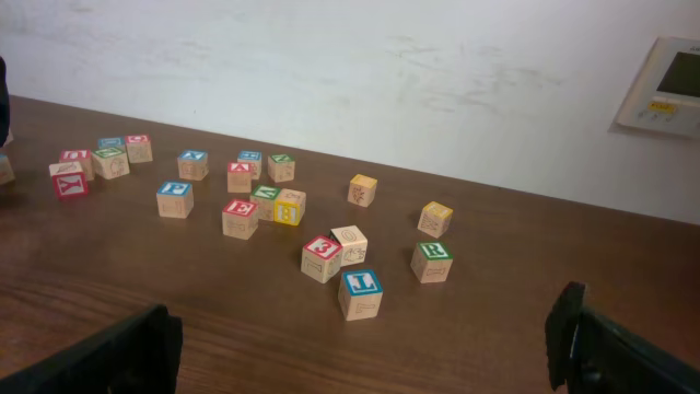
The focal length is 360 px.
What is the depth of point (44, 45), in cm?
61.7
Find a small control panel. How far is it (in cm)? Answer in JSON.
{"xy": [668, 81], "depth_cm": 48.5}
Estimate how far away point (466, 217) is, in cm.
50.8
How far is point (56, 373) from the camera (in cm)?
5.8
